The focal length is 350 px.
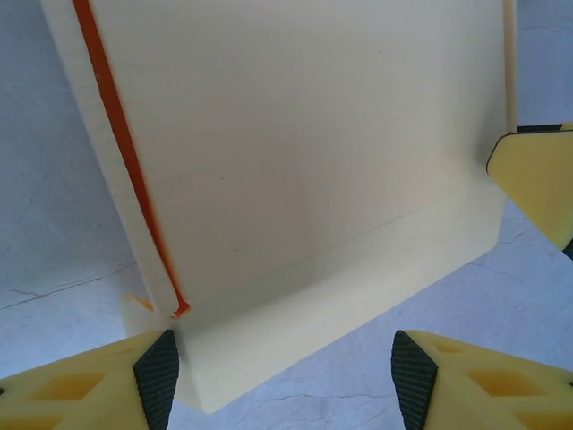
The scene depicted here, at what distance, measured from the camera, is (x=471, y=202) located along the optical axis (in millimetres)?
139

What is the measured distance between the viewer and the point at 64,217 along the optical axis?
0.11 metres

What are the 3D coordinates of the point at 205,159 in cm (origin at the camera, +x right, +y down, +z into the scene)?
(-1.9, -1.4, 8.6)

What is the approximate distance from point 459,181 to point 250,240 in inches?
3.42

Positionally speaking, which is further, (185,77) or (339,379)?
(339,379)

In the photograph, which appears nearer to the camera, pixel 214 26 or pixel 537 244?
pixel 214 26

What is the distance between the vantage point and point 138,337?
0.08 meters

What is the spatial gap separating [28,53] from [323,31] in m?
0.08

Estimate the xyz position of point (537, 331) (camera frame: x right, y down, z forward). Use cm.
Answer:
(19.5, 8.7, 26.4)

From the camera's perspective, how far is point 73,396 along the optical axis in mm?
70

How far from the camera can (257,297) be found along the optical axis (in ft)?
0.33

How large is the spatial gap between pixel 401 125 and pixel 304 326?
7.2 centimetres

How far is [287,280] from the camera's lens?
10.4 centimetres

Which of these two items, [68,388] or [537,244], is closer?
[68,388]

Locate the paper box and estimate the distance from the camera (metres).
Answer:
(304,134), 0.098 metres

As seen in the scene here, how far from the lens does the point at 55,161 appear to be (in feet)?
0.35

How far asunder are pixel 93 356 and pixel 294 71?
0.08 m

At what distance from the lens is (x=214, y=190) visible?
0.290 feet
